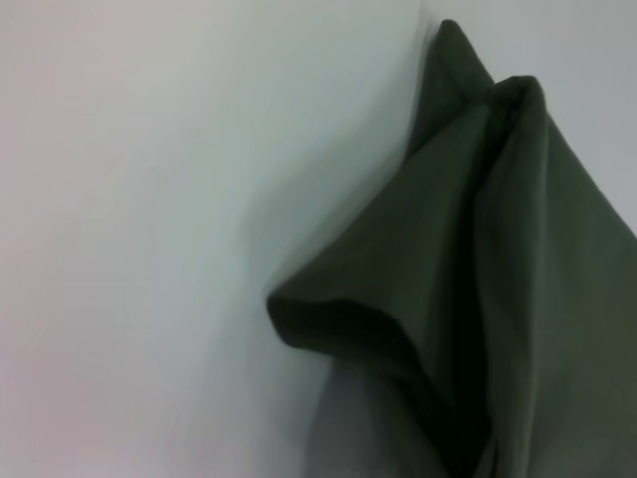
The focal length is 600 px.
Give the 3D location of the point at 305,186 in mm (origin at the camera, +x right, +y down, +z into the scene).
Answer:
(-2, -20, 217)

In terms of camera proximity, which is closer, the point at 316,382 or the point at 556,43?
the point at 316,382

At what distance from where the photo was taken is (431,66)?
272mm

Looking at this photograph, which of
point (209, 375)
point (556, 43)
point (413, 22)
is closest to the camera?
point (209, 375)

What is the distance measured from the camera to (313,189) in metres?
0.219

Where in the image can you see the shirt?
(499,298)

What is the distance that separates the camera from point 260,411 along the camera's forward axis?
194 millimetres

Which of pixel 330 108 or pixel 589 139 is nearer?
pixel 330 108

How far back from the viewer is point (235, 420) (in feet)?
0.614

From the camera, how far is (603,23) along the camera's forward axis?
1.312 ft

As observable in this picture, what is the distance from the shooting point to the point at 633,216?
39.5 centimetres

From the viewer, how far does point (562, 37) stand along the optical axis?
1.177ft

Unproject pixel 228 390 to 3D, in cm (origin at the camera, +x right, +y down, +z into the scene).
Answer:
(-2.6, 4.6, 18.7)

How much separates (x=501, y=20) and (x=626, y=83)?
0.155 m

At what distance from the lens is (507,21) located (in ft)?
1.039

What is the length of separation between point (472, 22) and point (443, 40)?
2.9 centimetres

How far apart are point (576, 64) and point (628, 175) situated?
83mm
